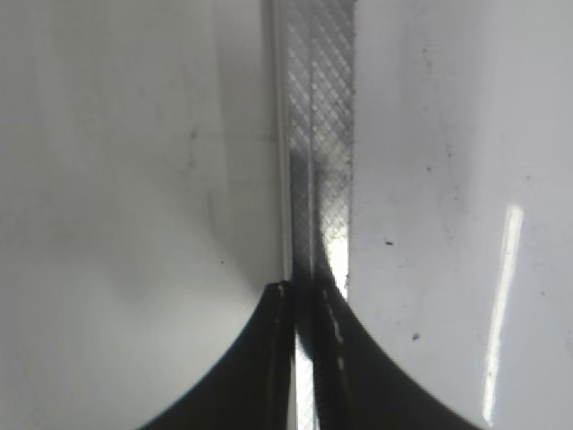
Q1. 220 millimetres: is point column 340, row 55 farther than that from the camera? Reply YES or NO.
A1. NO.

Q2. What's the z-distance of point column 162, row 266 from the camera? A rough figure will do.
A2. 114 millimetres.

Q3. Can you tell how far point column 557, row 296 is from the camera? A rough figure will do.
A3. 134 millimetres.

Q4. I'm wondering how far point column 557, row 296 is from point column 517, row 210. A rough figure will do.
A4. 35 millimetres.

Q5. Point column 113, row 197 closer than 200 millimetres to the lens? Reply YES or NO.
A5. YES.

